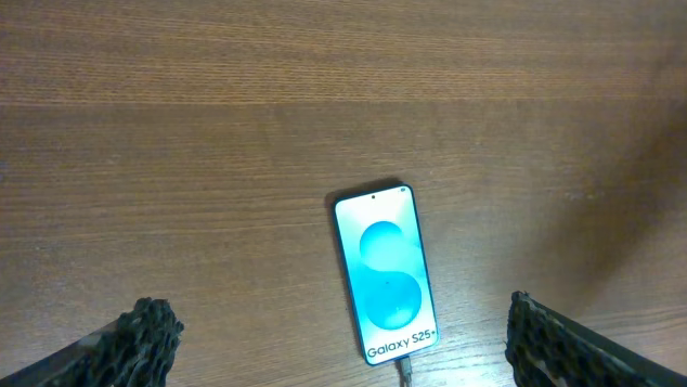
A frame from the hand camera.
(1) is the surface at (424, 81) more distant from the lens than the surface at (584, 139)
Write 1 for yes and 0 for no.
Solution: 0
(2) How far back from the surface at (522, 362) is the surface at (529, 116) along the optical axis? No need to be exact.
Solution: 10 in
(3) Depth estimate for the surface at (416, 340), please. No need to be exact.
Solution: 13 in
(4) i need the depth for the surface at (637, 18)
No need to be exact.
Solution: 15 in
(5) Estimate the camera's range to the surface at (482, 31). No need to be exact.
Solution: 13 in
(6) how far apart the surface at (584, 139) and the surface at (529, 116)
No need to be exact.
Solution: 3 in
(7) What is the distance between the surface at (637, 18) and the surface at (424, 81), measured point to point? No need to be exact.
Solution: 11 in
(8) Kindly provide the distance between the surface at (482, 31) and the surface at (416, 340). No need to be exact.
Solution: 12 in
